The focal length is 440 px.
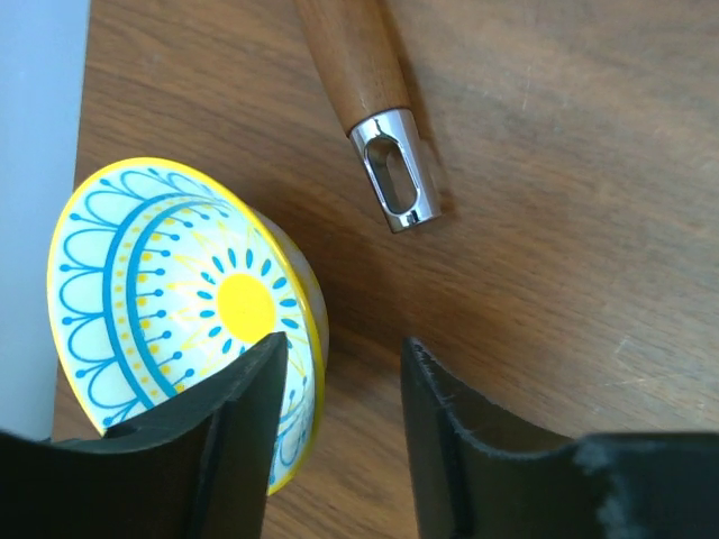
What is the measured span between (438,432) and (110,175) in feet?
0.429

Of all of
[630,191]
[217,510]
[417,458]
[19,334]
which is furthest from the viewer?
[19,334]

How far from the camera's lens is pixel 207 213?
0.171 meters

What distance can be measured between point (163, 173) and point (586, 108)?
0.431ft

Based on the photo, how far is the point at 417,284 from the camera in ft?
0.540

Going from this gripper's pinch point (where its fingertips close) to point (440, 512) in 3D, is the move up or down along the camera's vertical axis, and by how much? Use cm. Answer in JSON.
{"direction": "down", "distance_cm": 1.8}

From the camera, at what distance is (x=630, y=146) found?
12.9 centimetres

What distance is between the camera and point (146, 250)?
7.08 inches

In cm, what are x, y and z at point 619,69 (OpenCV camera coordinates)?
(7.3, -5.9, 12.5)

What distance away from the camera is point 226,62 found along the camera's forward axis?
0.577 ft

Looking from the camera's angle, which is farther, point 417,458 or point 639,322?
point 639,322

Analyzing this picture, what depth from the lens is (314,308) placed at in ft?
0.425

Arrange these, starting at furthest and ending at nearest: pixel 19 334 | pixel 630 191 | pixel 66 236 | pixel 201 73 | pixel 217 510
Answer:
pixel 19 334, pixel 201 73, pixel 66 236, pixel 630 191, pixel 217 510

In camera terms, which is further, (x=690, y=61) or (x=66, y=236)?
(x=66, y=236)

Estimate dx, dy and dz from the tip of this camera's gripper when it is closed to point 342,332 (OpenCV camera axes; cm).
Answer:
(-0.2, 0.0, 3.4)

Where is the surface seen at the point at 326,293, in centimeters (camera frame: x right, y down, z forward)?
(-1.7, 0.8, 18.1)

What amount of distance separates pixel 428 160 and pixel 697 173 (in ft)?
0.260

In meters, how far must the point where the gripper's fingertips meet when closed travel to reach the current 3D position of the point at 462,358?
0.047

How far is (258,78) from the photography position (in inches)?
6.76

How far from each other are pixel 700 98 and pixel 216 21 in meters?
0.170

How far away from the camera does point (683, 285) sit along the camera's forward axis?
131 mm

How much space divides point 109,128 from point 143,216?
0.249 feet

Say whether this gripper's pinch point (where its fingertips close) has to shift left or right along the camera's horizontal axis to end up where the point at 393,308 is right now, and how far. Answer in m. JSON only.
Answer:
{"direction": "right", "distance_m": 0.019}

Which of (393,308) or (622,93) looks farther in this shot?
(393,308)

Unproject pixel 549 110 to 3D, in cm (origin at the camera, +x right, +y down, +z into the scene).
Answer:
(5.7, -5.0, 13.5)

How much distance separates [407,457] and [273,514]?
8.9cm

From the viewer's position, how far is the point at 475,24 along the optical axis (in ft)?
0.451
